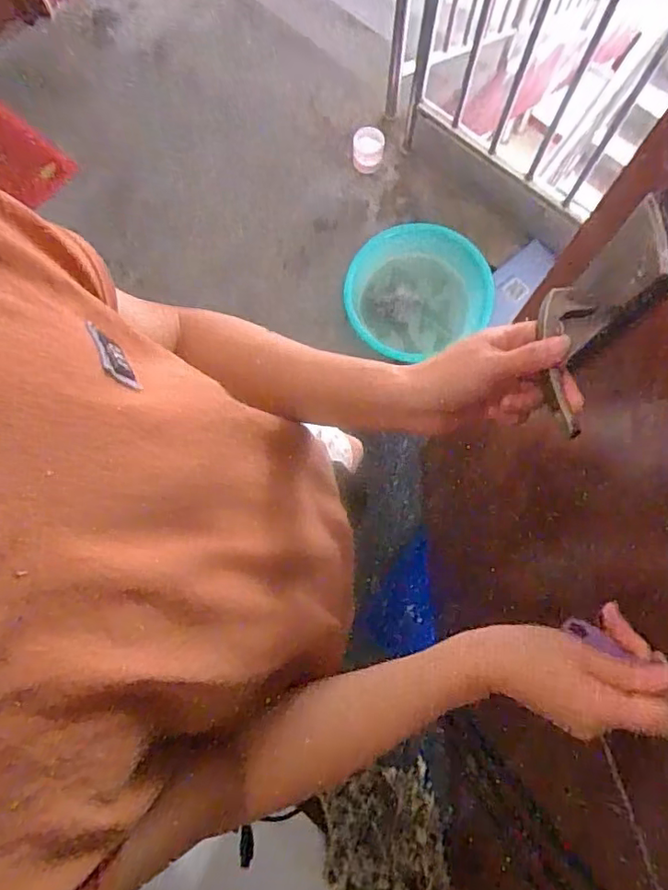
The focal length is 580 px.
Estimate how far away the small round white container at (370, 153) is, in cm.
163.6
